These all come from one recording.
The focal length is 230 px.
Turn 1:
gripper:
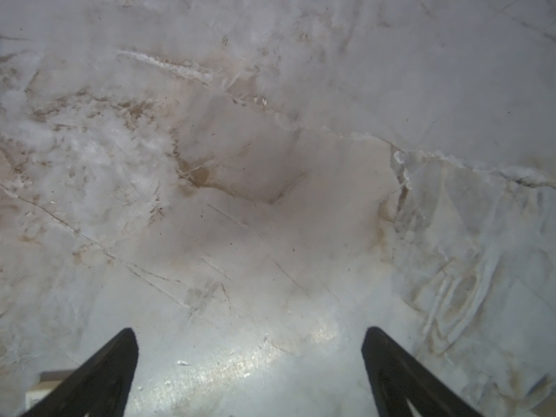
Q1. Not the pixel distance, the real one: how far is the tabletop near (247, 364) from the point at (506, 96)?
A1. Approximately 23.3 cm.

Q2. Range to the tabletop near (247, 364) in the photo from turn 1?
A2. Approximately 15.4 cm.

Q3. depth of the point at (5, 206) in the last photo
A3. Looks like 14.2 cm.

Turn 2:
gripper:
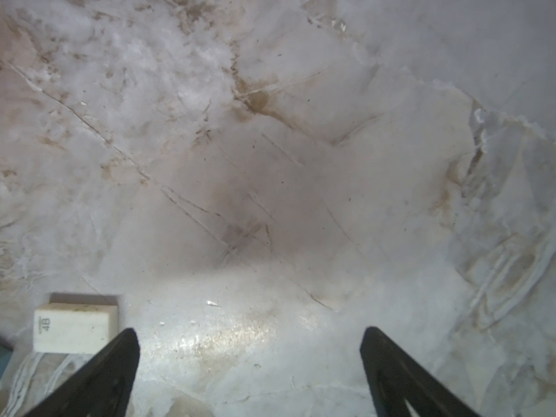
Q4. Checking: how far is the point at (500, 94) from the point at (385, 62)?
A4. About 7.0 cm, straight-line.

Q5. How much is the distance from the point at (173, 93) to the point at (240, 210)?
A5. Straight line: 7.5 cm.

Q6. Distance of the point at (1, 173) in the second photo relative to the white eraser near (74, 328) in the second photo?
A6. Best guess: 9.7 cm.

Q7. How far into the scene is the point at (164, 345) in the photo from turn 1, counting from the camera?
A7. Approximately 15.0 cm.

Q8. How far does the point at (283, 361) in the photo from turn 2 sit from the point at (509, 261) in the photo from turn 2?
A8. About 14.8 cm apart.

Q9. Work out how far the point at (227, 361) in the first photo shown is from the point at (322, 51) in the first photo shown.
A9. About 20.1 cm.

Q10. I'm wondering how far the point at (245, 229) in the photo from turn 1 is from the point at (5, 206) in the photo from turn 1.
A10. My estimate is 16.8 cm.

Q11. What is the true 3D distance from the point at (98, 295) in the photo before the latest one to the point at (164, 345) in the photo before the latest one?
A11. Around 5.5 cm, point to point.

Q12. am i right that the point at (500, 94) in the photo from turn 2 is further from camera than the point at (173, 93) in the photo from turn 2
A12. yes

